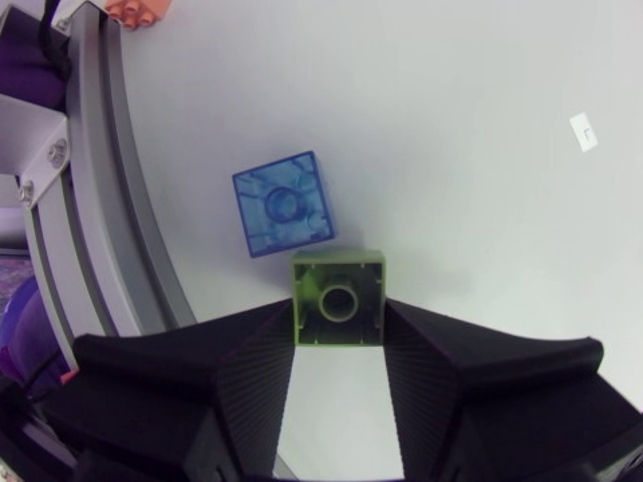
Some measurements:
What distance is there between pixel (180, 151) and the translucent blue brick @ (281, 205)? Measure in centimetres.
approximately 7.0 cm
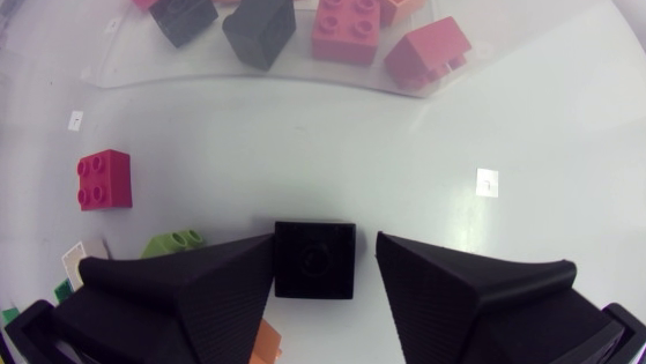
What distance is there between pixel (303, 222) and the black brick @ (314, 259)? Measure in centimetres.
approximately 1.8 cm
